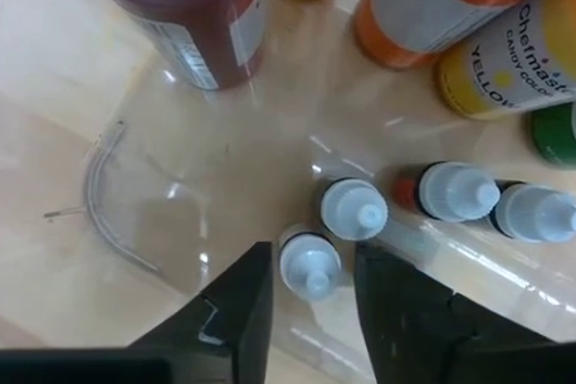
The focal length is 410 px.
(1) Give the vertical distance between the gripper's pointing direction and the white-capped food coloring bottle at pixel (308, 263) in the hand-mounted camera view. I need it in cm.
Solution: Up 0.2 cm
(2) How far should the hand move laterally to line up with the white-capped food coloring bottle at pixel (308, 263) in cm?
Solution: Left 0.4 cm
